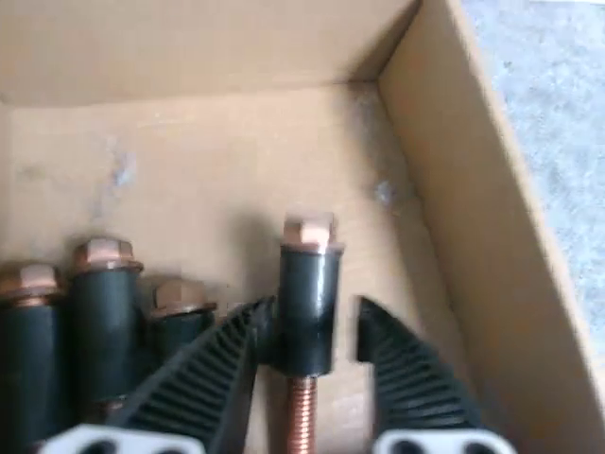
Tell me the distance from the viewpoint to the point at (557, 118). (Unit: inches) 8.1 in
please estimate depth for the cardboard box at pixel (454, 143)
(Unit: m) 0.149 m
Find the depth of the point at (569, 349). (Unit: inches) 4.5 in
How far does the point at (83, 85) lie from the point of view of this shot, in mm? 141 mm
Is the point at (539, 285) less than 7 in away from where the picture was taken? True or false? True
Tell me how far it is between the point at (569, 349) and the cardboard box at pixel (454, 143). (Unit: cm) 7.4 cm
